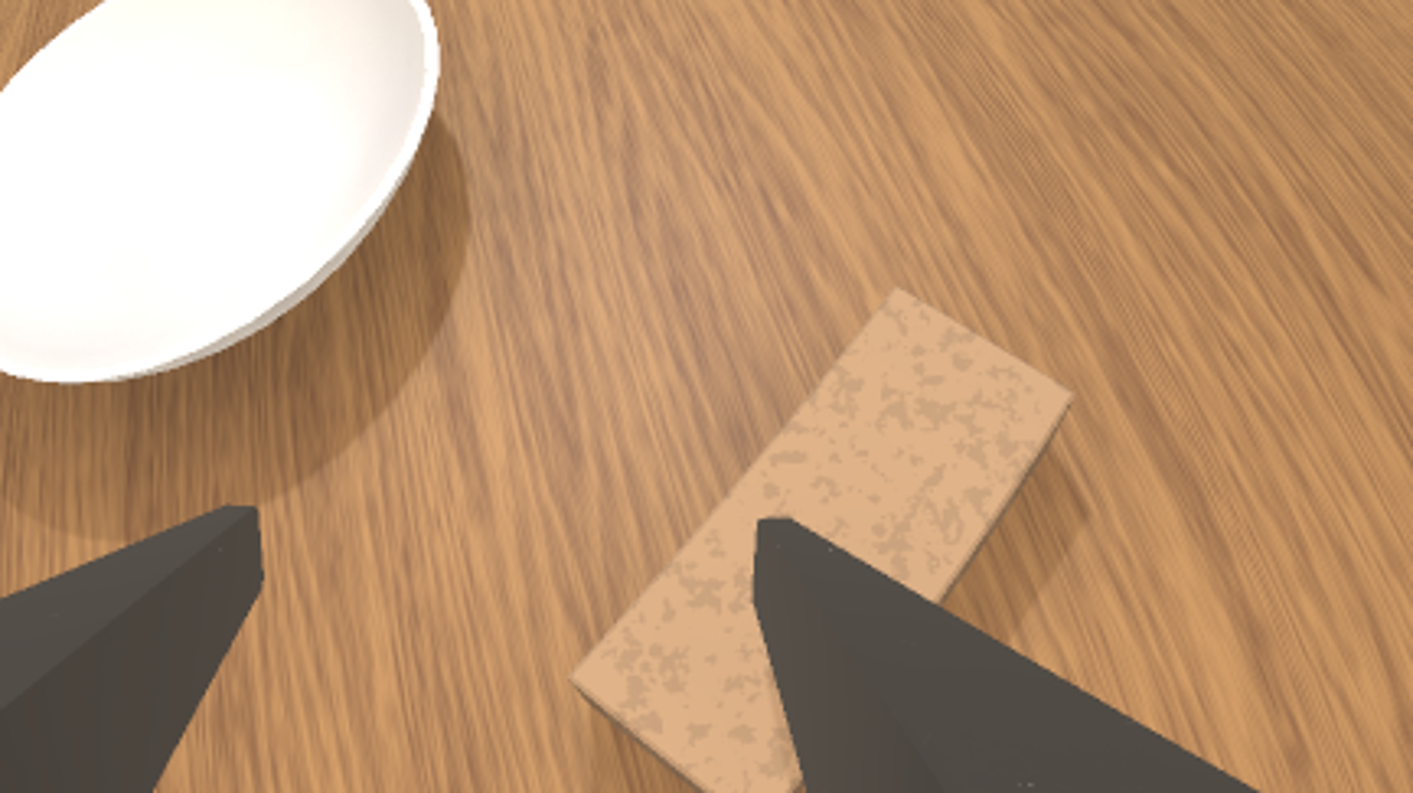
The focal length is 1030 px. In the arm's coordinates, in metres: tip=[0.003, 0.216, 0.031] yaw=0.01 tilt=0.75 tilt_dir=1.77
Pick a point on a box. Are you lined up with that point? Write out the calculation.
Box: at (863, 481)
Spot straight below the gripper: (561, 635)
Offset right in the picture ~ 0.056 m
Offset up in the picture ~ 0.017 m
Picture right, in the arm's axes = (cos(yaw), sin(yaw)) = (cos(0.01), sin(0.01)) = (1.000, 0.010)
Picture up, in the arm's axes = (-sin(yaw), cos(yaw)) = (-0.010, 1.000)
Move = offset right * picture right + offset up * picture up = 0.056 * (1.000, 0.010) + 0.017 * (-0.010, 1.000) = (0.056, 0.018) m
New position = tip + move = (0.003, 0.216) + (0.056, 0.018) = (0.059, 0.234) m
Distance to move = sqrt(0.056**2 + 0.018**2) = 0.059 m
Lined up (within 0.02 m)? 0.059 >= 0.02, so no
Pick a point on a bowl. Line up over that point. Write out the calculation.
Bowl: at (184, 161)
Spot straight below the gripper: (561, 635)
Offset right in the picture ~ -0.110 m
Offset up in the picture ~ 0.133 m
Picture right, in the arm's axes = (cos(yaw), sin(yaw)) = (cos(0.01), sin(0.01)) = (1.000, 0.010)
Picture up, in the arm's axes = (-sin(yaw), cos(yaw)) = (-0.010, 1.000)
Move = offset right * picture right + offset up * picture up = -0.110 * (1.000, 0.010) + 0.133 * (-0.010, 1.000) = (-0.111, 0.132) m
New position = tip + move = (0.003, 0.216) + (-0.111, 0.132) = (-0.108, 0.348) m
Distance to move = sqrt((-0.111)**2 + 0.132**2) = 0.172 m
Lined up before the move (within 0.02 m)? 0.172 >= 0.02, so no
